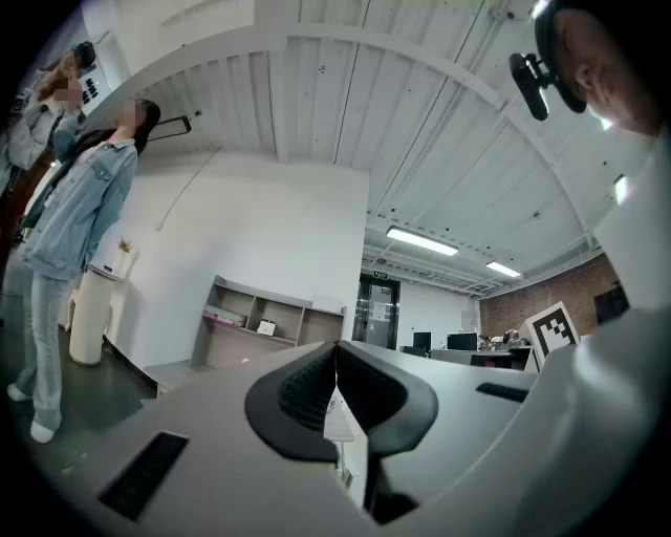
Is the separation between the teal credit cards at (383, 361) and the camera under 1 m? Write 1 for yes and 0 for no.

not in this picture

